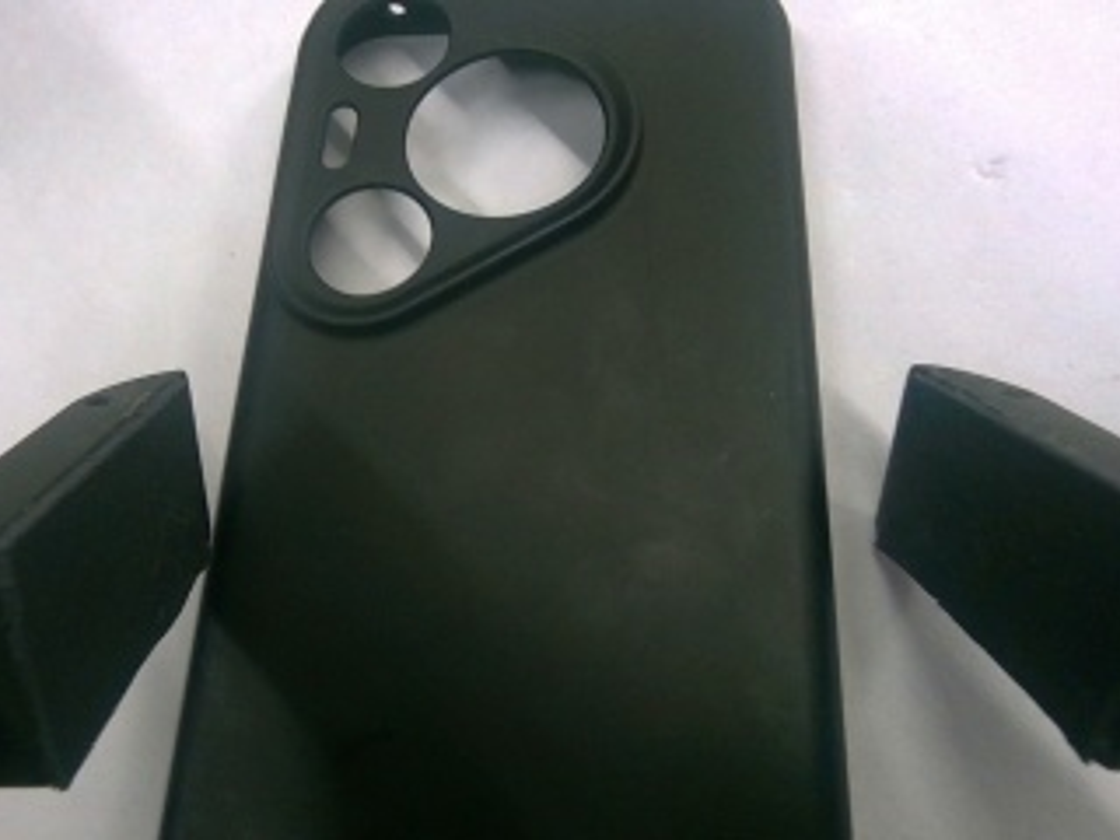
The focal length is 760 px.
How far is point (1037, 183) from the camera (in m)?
0.110
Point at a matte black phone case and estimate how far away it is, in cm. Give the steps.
Position in the image: (537, 460)
Endpoints: (236, 420), (817, 420)
Size in the image = 817 − 236 = 581 px
Real size ≈ 7.4 cm
Distance from the camera = focal length × real size ÷ size in the image = 760 × 7.4 ÷ 581 = 9.7 cm
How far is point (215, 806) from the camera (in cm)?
8.5
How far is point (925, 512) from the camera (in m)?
0.081
